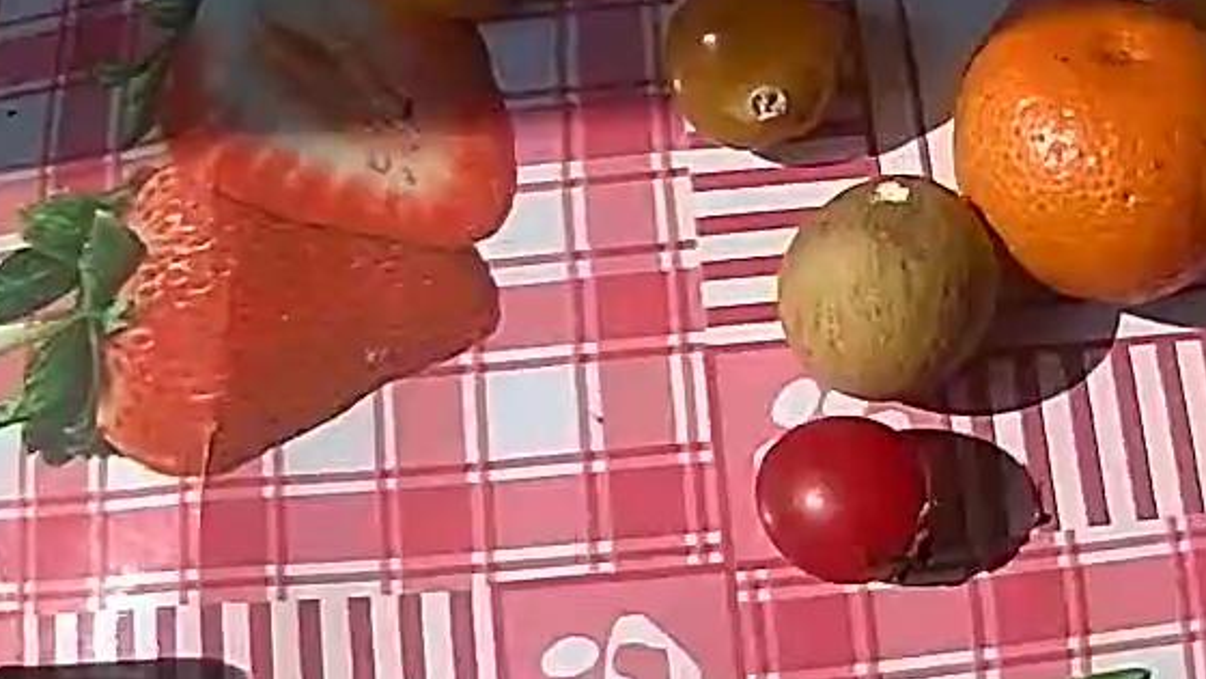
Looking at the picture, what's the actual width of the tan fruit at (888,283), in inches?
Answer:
roughly 1.0in
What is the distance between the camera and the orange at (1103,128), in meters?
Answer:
0.144m from the camera.
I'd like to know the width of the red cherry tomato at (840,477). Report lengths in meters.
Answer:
I'd say 0.020m.
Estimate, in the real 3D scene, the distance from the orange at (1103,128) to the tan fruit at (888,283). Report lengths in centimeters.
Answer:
They're about 3.1cm apart.
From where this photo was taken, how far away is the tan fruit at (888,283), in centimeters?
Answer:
Around 14.7cm.
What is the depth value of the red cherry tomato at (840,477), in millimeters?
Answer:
The depth is 151mm.
